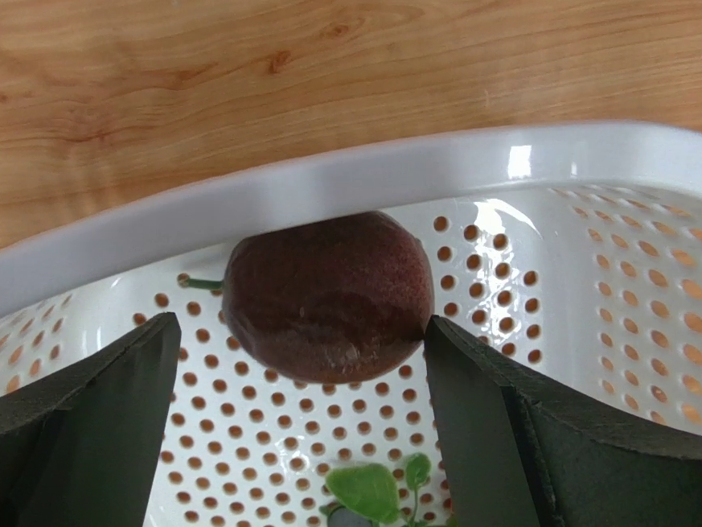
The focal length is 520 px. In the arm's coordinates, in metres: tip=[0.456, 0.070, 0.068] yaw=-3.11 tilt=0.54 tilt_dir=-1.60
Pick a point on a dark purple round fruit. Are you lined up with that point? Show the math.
Dark purple round fruit: pixel (327, 283)
Spot straight below the gripper: (302, 329)
Error right in the image ≈ 0.007 m
Error up in the image ≈ 0.015 m
Image right, in the arm's axes = (cos(yaw), sin(yaw)) = (cos(-3.11), sin(-3.11)) = (-1.000, -0.032)
Image up, in the arm's axes = (-sin(yaw), cos(yaw)) = (0.032, -1.000)
Move = error right × image right + error up × image up = 0.007 × (-1.000, -0.032) + 0.015 × (0.032, -1.000) = (-0.007, -0.015) m
Goal = tip + move = (0.456, 0.070) + (-0.007, -0.015) = (0.449, 0.055) m
Distance to move = √((-0.007)² + (-0.015)²) = 0.017 m
Lined up (within 0.02 m)? 0.017 < 0.02, so yes
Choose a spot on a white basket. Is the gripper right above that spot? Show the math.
White basket: pixel (613, 232)
Spot straight below the gripper: (302, 329)
Error right in the image ≈ 0.104 m
Error up in the image ≈ 0.020 m
Image right, in the arm's axes = (cos(yaw), sin(yaw)) = (cos(-3.11), sin(-3.11)) = (-1.000, -0.032)
Image up, in the arm's axes = (-sin(yaw), cos(yaw)) = (0.032, -1.000)
Move = error right × image right + error up × image up = 0.104 × (-1.000, -0.032) + 0.020 × (0.032, -1.000) = (-0.103, -0.023) m
Goal = tip + move = (0.456, 0.070) + (-0.103, -0.023) = (0.353, 0.047) m
Distance to move = √((-0.103)² + (-0.023)²) = 0.106 m
Lined up (within 0.02 m)? 0.106 ≥ 0.02, so no
